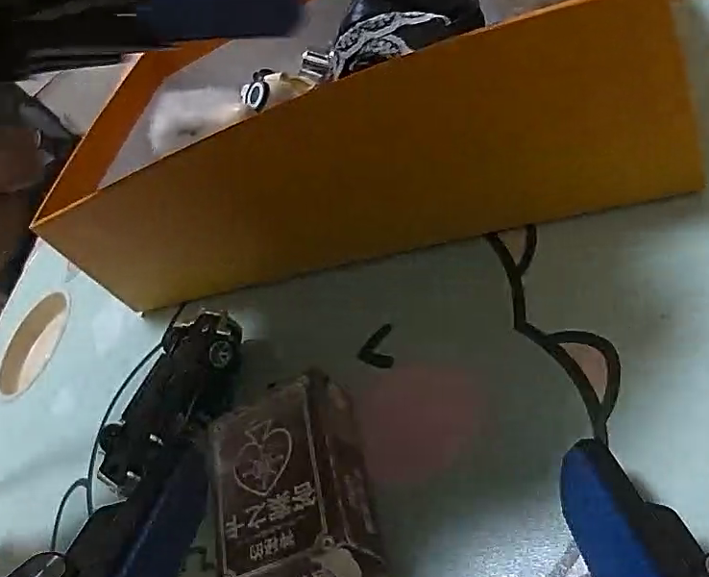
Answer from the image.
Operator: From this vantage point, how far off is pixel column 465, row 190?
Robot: 158 millimetres
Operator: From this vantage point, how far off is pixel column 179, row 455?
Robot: 103 millimetres
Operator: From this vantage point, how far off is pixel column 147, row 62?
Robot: 284 millimetres
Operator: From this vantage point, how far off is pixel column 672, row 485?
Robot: 102 millimetres
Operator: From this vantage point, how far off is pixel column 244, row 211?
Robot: 185 millimetres
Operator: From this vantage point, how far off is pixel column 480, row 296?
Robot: 158 millimetres
